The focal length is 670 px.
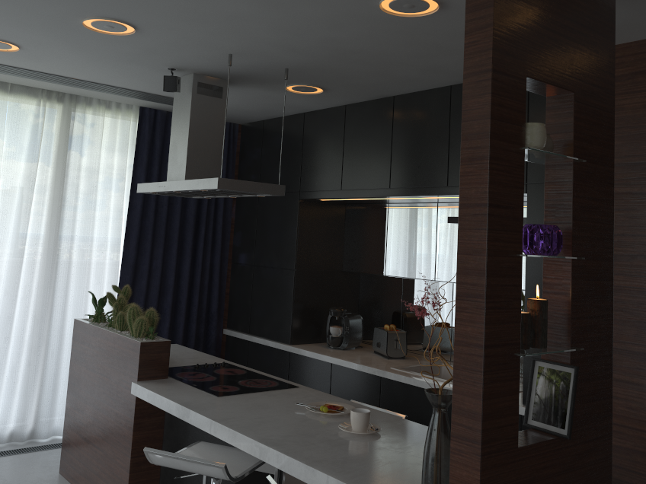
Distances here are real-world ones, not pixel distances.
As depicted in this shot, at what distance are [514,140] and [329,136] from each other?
3.02 meters

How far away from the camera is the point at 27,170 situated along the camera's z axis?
16.2 feet

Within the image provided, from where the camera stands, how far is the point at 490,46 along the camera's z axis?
195 cm

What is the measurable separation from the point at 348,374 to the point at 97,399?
63.0 inches

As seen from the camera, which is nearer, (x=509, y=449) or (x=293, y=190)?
(x=509, y=449)

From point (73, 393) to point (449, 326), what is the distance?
2536 mm

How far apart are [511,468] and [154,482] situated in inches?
92.8

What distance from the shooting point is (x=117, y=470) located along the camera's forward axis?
3.81m

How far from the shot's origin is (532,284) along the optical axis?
2172mm

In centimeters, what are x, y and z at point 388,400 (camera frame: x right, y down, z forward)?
(41, 99, 437)

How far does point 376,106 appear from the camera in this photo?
456cm

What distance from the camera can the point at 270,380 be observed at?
152 inches

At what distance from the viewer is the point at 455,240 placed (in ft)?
15.1

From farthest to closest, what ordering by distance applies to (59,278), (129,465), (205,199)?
(205,199) → (59,278) → (129,465)

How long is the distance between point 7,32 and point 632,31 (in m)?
3.10

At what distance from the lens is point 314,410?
3.21 m

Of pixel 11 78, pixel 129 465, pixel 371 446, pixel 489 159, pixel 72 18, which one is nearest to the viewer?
pixel 489 159

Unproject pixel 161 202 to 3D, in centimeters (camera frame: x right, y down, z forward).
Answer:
(-133, -33, 556)

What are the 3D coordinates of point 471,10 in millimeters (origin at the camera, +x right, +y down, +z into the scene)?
(458, -714, 2006)

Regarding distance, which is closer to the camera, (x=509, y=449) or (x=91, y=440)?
(x=509, y=449)

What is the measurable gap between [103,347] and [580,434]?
110 inches

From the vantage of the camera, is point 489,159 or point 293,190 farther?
point 293,190

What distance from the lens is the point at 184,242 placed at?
225 inches
